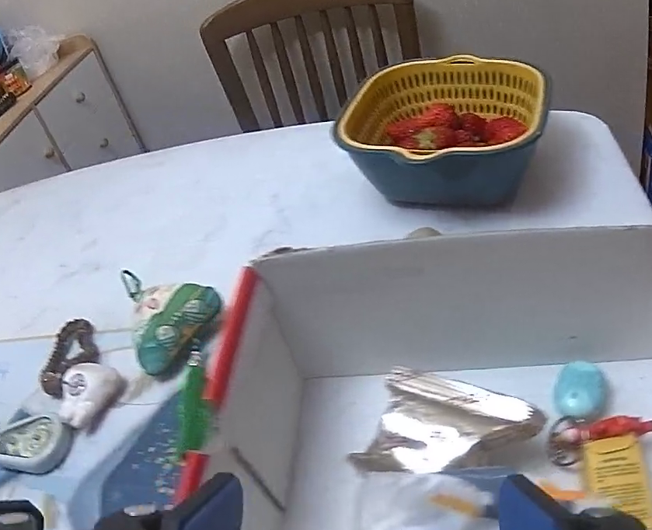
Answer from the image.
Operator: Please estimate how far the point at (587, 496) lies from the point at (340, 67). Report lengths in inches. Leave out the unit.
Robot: 42
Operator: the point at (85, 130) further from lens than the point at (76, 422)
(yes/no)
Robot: Yes
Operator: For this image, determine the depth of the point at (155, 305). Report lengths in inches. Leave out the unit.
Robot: 16
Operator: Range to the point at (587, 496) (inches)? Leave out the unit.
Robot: 10
